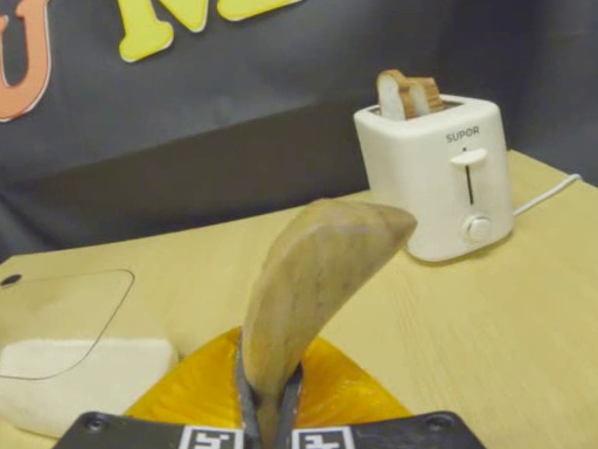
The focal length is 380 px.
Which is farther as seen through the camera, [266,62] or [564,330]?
[266,62]

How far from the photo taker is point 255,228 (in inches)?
24.32

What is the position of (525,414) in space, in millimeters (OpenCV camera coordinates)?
(155, 149, 193)

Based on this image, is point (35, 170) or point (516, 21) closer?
point (516, 21)

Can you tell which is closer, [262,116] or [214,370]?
[214,370]

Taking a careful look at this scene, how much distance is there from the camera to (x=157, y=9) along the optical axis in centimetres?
51.3

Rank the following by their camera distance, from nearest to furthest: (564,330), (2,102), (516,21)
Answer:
(564,330), (516,21), (2,102)

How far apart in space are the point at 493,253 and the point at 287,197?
1.202 ft

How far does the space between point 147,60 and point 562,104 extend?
2.299 feet

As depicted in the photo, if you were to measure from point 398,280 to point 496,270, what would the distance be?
0.342 ft

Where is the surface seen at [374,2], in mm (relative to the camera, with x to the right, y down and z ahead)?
(114, -346, 447)

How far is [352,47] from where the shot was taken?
49.0cm

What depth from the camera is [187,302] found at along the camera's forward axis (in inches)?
17.41

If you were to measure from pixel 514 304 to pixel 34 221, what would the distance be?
944mm

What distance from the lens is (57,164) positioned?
26.09 inches

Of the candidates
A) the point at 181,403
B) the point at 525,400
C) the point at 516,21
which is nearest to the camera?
the point at 181,403

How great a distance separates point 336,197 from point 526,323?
16.48 inches

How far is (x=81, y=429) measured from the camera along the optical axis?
66 mm

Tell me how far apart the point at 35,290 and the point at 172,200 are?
0.32 m

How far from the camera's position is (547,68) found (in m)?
0.46

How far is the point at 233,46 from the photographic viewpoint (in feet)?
1.71

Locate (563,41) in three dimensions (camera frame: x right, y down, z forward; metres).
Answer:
(0.428, -0.304, 0.429)

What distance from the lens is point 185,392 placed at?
96mm
